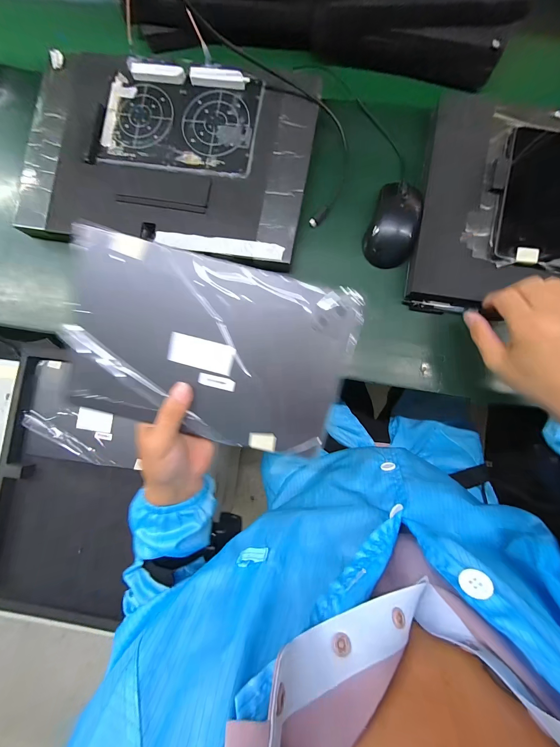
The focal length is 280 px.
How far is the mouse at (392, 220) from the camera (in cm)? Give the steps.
Edges: (409, 184), (379, 269)
True size ≈ 11.8 cm
Size in the image = √((409 - 379)² + (269 - 184)²) = 90 px
Distance from the camera = focal length · true size / size in the image = 280 · 11.8 / 90 = 36.7 cm
